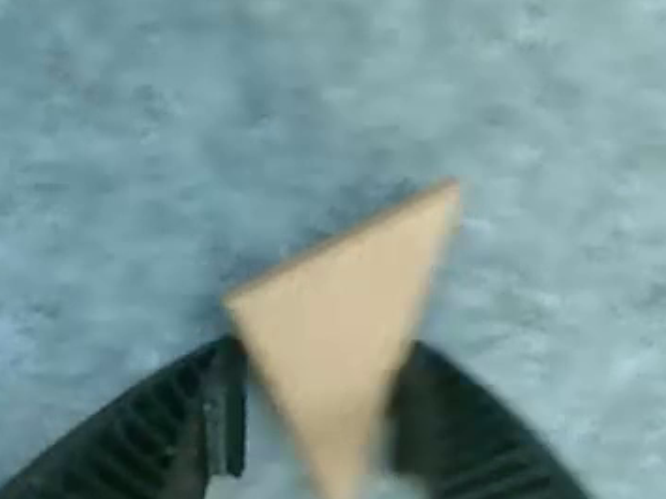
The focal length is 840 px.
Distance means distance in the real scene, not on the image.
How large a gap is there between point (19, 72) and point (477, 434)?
0.251ft

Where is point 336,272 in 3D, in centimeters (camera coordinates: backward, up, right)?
(-10.8, -0.3, 0.0)

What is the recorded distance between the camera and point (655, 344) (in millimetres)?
126

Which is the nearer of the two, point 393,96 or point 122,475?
point 122,475

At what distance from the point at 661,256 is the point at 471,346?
3.0 centimetres

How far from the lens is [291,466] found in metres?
0.123

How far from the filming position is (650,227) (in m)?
0.124

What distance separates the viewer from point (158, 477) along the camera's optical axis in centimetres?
9.1

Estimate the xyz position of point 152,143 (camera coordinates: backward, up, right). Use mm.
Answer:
(-117, 15, -25)

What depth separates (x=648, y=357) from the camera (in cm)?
12.6

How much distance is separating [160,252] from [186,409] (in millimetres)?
25

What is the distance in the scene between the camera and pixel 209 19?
0.115m

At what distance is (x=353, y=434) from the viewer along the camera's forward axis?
0.113 meters

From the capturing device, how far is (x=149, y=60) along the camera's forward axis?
0.115 metres

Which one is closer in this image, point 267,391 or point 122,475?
point 122,475

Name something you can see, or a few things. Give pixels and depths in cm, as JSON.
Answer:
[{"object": "tan triangle", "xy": [338, 319], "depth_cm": 11.0}]

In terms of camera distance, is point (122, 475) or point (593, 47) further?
point (593, 47)

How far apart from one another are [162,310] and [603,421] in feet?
0.216
